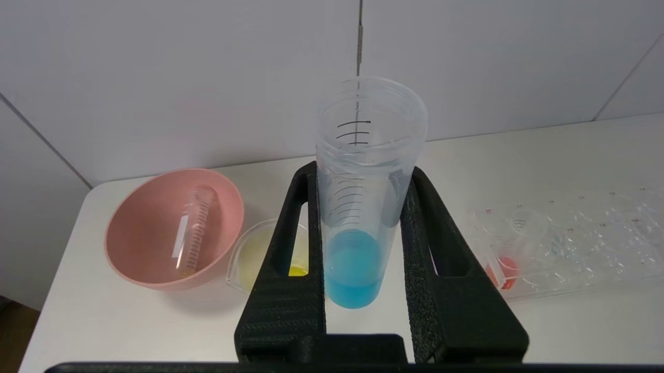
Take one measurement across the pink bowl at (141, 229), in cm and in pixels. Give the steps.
True size ≈ 13.3 cm
Opposite edges: (119, 206), (230, 248)
Apparent size = √((230 − 119)² + (248 − 206)²) = 119 px
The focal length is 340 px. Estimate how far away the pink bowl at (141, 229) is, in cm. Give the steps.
Distance = focal length × true size / apparent size = 340 × 13.3 / 119 = 38.0 cm
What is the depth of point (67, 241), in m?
0.616
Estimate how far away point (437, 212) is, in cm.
9.8
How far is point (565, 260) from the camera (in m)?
0.396
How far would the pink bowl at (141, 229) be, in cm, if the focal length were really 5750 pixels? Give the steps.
Distance = focal length × true size / apparent size = 5750 × 13.3 / 119 = 642.6 cm
